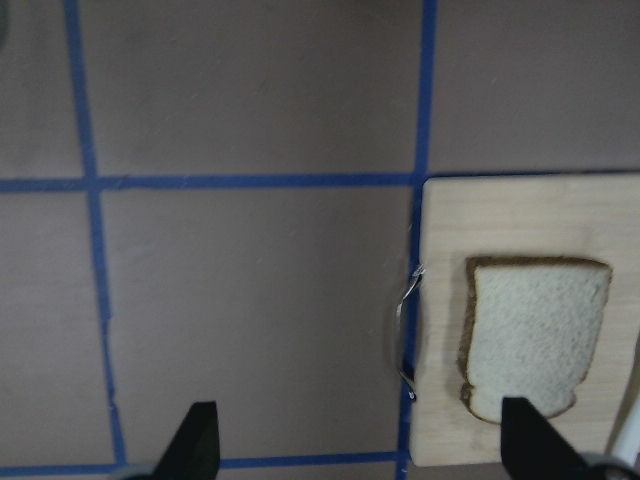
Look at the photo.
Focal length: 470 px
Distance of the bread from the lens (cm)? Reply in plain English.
Estimated at 34.4 cm.
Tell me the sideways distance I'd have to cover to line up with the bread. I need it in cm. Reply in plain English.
Should be 14.5 cm to the right.
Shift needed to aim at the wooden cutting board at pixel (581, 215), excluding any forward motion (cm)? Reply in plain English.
The move is 18.1 cm to the right and 5.5 cm up.
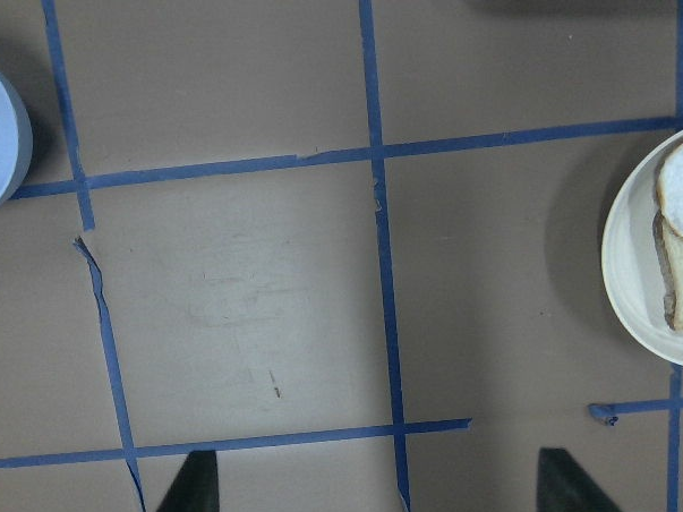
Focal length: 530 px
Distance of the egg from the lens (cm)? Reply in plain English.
Estimated at 40.1 cm.
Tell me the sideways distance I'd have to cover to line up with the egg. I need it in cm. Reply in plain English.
Should be 24.7 cm to the right.
